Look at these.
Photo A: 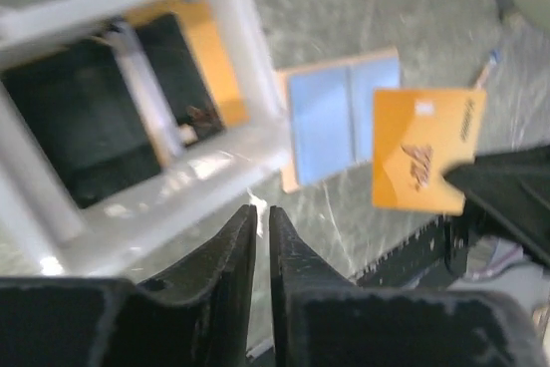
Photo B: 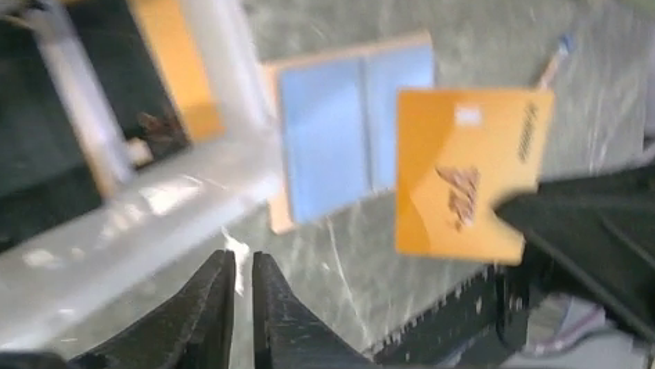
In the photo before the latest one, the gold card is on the right.
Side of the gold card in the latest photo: right.
